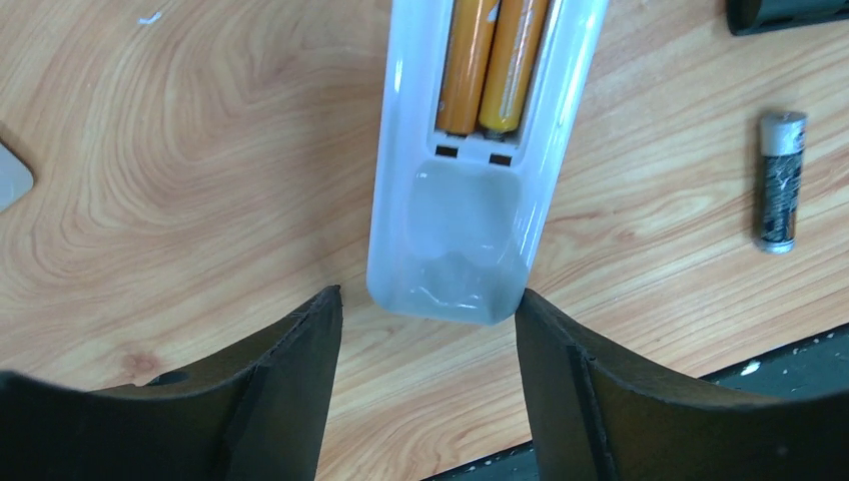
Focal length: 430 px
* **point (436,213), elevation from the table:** 2.0 cm.
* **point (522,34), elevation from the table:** 2.1 cm.
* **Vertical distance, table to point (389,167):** 2.0 cm.
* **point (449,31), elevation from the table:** 1.8 cm.
